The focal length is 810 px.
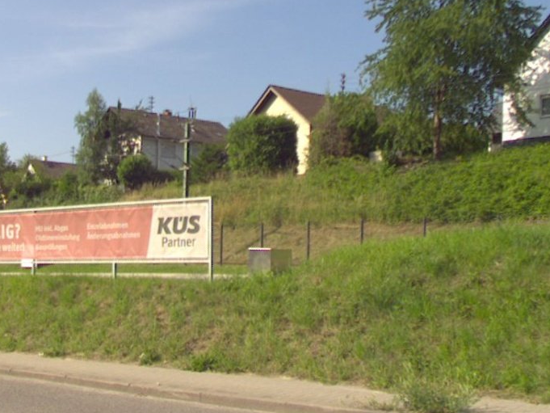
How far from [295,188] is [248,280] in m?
39.0

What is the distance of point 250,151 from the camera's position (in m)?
60.4

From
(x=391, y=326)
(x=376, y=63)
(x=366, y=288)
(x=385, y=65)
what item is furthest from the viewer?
(x=376, y=63)

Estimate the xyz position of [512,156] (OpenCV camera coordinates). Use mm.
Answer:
(11497, -2361, 42810)

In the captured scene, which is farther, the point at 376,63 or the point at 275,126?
the point at 275,126

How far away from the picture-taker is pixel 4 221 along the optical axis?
48.7 ft

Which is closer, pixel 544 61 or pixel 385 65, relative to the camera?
pixel 385 65

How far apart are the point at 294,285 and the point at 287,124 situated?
5033 cm

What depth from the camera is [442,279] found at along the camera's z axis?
10.1 m

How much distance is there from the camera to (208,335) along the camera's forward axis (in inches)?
397

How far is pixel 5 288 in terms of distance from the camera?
1269cm

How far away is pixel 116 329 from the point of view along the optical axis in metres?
10.5

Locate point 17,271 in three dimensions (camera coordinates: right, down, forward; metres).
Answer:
(-4.35, 1.06, 13.12)

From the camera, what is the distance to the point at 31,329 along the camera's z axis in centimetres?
1003

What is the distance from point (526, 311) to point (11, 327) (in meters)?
6.21

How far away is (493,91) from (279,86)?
24.4m

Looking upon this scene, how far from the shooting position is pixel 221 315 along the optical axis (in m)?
10.4

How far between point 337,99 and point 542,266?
165 ft

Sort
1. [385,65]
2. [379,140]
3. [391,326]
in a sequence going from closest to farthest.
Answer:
1. [391,326]
2. [385,65]
3. [379,140]

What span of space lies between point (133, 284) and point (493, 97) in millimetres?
40890

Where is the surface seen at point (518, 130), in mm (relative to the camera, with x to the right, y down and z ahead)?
(14685, -4480, 53264)

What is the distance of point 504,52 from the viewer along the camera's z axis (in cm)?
4718

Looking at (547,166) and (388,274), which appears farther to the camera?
(547,166)
